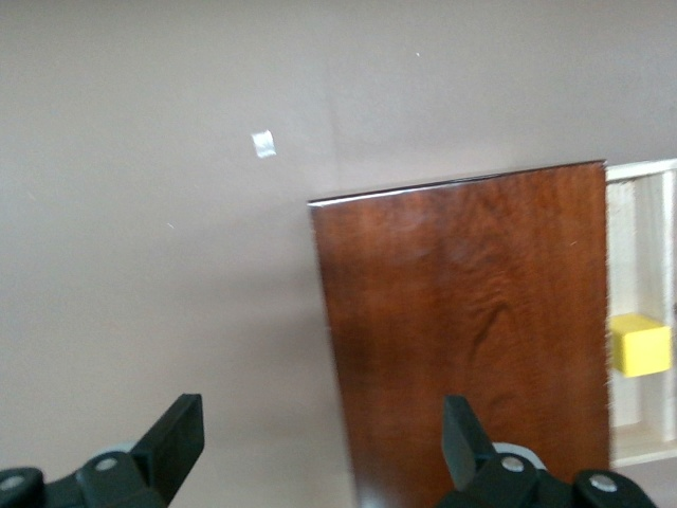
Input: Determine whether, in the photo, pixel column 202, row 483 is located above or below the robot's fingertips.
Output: below
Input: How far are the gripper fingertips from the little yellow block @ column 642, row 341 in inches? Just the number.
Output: 16.6
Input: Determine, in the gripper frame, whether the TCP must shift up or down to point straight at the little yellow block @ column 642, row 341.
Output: down
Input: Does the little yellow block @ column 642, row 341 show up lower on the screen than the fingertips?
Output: no
